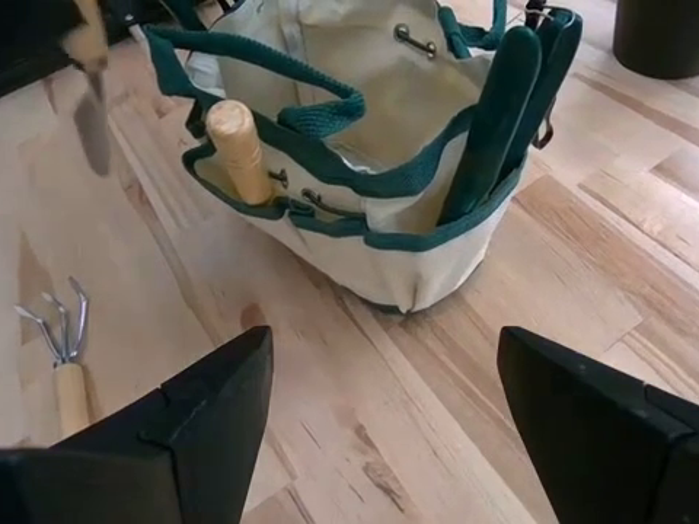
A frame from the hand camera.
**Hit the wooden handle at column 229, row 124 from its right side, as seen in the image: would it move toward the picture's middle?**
No.

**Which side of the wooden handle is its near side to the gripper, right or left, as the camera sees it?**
Right.

